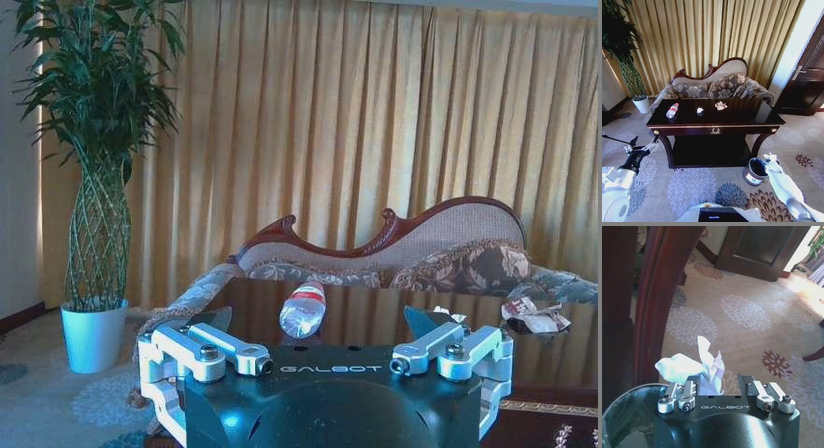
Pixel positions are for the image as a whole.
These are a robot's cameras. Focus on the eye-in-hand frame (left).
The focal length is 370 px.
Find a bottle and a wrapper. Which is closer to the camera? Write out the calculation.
Bottle: pixel (304, 309), depth ≈ 59.8 cm
Wrapper: pixel (535, 318), depth ≈ 73.4 cm
Compare the depths: 59.8 < 73.4
Closer to the camera: bottle
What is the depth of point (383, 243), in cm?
213.7
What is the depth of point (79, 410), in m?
1.65
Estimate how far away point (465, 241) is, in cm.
195.2
